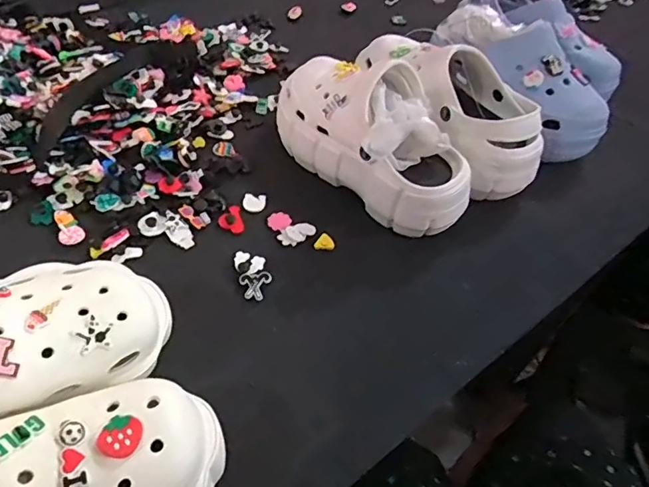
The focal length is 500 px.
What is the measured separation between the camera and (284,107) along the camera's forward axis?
576 millimetres

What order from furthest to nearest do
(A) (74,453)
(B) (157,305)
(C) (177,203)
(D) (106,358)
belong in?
(C) (177,203) → (B) (157,305) → (D) (106,358) → (A) (74,453)

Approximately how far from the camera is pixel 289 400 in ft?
1.468

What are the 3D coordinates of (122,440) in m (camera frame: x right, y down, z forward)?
(-0.123, 0.120, 0.304)

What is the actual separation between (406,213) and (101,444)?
333 mm

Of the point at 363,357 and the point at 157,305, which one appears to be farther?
the point at 363,357

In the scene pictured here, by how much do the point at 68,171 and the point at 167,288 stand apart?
183 mm

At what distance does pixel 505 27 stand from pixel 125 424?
1.986 feet

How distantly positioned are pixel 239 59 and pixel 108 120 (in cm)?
21.2

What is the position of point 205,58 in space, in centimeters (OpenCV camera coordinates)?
(-16.5, -25.6, 68.9)

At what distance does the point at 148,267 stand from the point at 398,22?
1.907 ft

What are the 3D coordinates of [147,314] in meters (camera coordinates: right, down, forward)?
(-0.134, 0.054, 0.377)

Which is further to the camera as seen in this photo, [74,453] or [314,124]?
[314,124]

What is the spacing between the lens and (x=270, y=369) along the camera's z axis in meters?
0.453

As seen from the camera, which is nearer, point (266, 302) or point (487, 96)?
point (266, 302)

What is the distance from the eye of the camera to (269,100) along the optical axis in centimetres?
66.0

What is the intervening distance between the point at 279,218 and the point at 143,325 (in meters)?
0.204

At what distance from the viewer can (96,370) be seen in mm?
351

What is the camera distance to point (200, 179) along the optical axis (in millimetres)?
549

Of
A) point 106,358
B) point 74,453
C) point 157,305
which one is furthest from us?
point 157,305

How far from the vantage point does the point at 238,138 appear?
0.612 meters

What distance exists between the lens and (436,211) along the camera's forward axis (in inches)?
19.30

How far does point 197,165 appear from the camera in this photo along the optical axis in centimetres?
56.7
